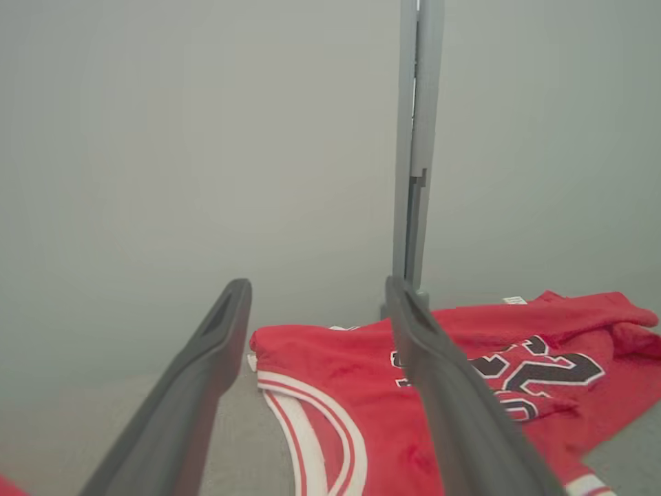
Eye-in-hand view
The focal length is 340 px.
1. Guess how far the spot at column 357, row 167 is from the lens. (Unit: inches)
22.8 inches
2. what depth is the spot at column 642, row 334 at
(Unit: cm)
30.4 centimeters
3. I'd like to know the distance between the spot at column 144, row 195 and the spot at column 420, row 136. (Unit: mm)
463 millimeters
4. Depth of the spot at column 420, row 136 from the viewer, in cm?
60.4 centimeters
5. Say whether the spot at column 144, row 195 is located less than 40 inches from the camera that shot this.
Yes
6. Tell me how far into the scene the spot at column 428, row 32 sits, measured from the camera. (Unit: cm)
54.9 centimeters
